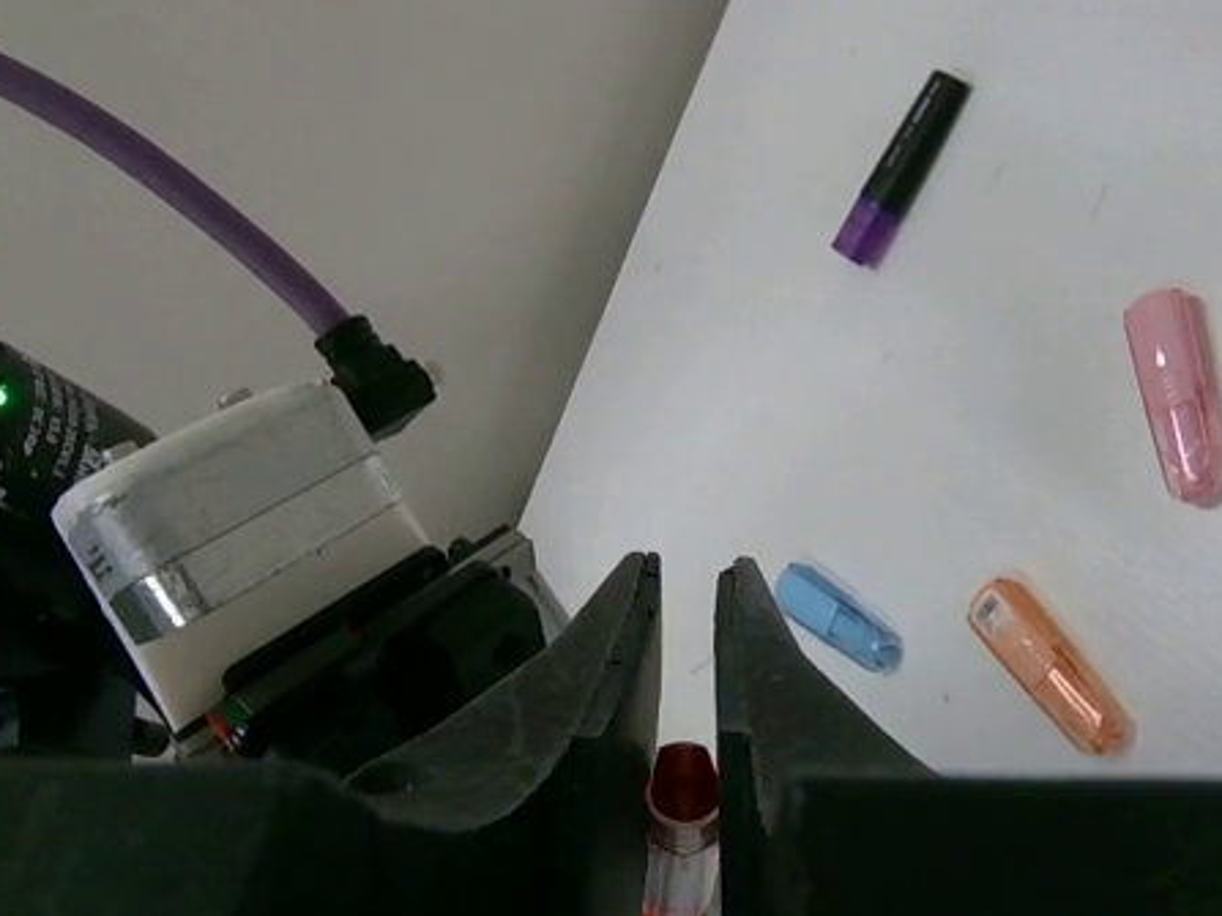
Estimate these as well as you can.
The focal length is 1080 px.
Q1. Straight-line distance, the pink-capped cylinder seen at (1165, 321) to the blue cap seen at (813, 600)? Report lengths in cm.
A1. Approximately 22.0 cm.

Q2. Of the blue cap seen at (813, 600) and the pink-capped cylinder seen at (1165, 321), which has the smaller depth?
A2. Closer: the pink-capped cylinder

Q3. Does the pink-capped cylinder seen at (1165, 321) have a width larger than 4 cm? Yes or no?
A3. No.

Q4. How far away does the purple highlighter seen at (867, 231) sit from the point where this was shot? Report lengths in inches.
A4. Its depth is about 22.0 in.

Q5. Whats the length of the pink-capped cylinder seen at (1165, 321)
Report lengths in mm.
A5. Probably 86 mm.

